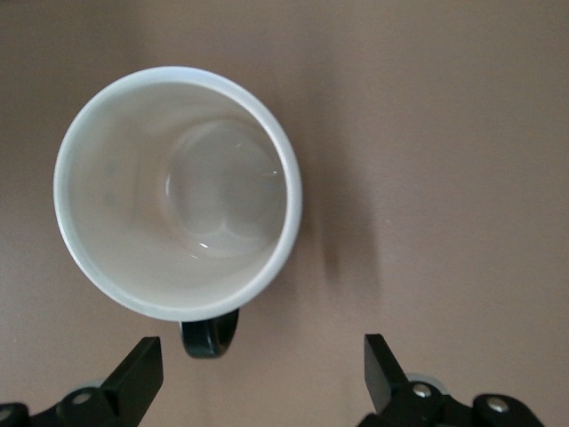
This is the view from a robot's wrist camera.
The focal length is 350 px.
please estimate depth for point (538, 394)
8.5 inches.
Estimate how far point (538, 394) lies from point (486, 29) in the physical scene.
8.9 inches.
Depth-wise, which is further back, point (168, 296) or point (44, 400)?
Point (44, 400).
Find the depth of point (297, 153).
8.3 inches.
How far would I have to move to get from point (168, 296) to point (297, 153) in a straight line?
4.5 inches.
What is the direct line distance between point (477, 95) and point (44, 400)?
13.6 inches.
Estimate how far from the lens point (486, 29) is.
7.8 inches.
How far does the camera sit from point (525, 147)?
8.0 inches.
